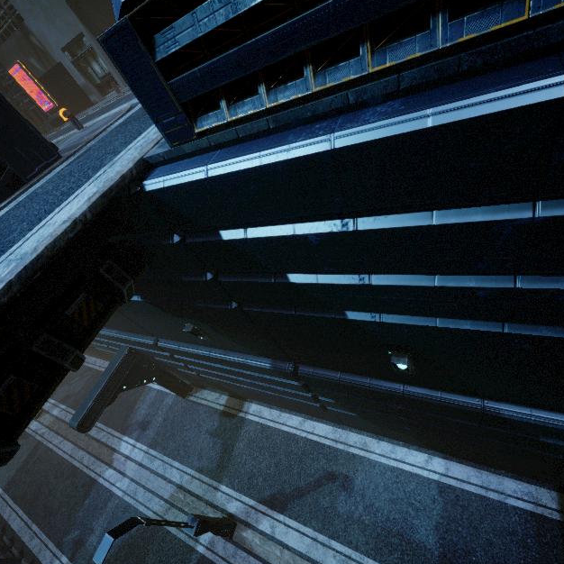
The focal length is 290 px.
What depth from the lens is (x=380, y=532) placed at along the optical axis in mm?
9610

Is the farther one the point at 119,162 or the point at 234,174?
the point at 119,162

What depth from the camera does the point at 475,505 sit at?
916 cm

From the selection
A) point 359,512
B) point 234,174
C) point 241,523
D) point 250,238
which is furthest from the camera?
point 241,523

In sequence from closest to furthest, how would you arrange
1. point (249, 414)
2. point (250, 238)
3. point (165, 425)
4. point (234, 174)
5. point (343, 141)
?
point (343, 141) < point (234, 174) < point (250, 238) < point (249, 414) < point (165, 425)

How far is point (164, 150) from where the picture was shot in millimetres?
3745

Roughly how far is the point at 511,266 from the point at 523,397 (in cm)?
390

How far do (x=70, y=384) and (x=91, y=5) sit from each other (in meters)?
23.5

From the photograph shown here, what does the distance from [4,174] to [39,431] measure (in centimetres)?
2003

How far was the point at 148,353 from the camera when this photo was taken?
12930 mm

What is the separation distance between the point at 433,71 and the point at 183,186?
9.00 ft

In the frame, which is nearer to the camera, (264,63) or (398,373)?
(264,63)

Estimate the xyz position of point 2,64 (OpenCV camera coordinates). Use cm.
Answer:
(-1674, -1301, 1715)

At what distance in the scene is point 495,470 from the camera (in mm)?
9488

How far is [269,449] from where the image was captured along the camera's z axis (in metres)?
12.7

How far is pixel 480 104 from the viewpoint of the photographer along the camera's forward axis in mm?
1973

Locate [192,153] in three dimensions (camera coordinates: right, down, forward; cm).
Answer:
(-113, -161, 362)

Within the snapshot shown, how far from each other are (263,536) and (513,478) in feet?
28.9

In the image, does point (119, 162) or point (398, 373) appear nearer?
point (119, 162)

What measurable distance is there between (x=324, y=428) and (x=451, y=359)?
890 cm

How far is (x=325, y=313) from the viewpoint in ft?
16.0

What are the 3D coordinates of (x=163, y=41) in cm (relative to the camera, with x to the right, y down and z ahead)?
(-113, -228, 274)

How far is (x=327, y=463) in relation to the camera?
1146cm
